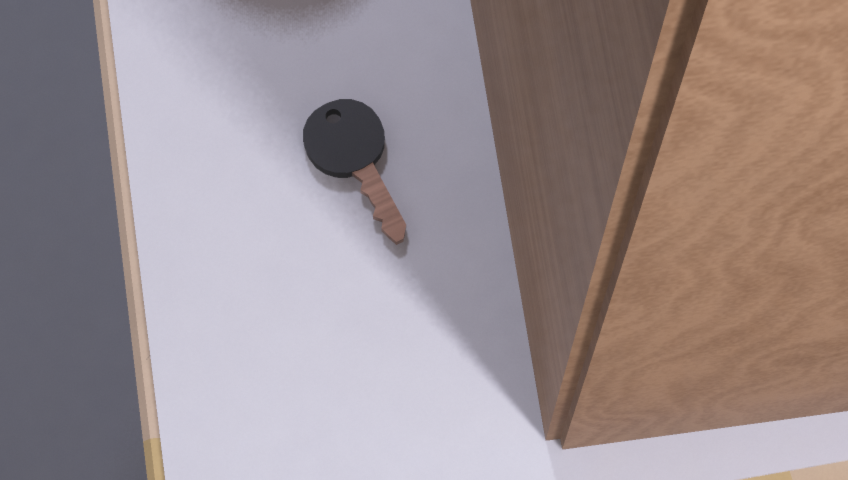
Work out how far the key @ <354, 155> is from the spot at pixel <600, 46>. Answer in a sentence.
=> Measured point to point, the key @ <354, 155> and the spot at pixel <600, 46> are 16.9 cm apart.
distance camera the spot at pixel <724, 359>
Answer in a sentence.
=> The camera depth at the spot at pixel <724, 359> is 32.8 cm.
Distance between the spot at pixel <553, 356> and the spot at pixel <485, 187> please
Answer in a sentence.
=> The distance separating the spot at pixel <553, 356> and the spot at pixel <485, 187> is roughly 7.2 cm.
Is the key @ <354, 155> less than 20 cm away from where the picture was taken? Yes or no?
=> no
From this vantage point, how far off is the spot at pixel <520, 183>? Answer in a sentence.
=> In camera coordinates, the spot at pixel <520, 183> has a depth of 36.5 cm.
Tell me the distance from the camera to the spot at pixel <600, 46>. Answer in a sentence.
=> In camera coordinates, the spot at pixel <600, 46> has a depth of 24.2 cm.
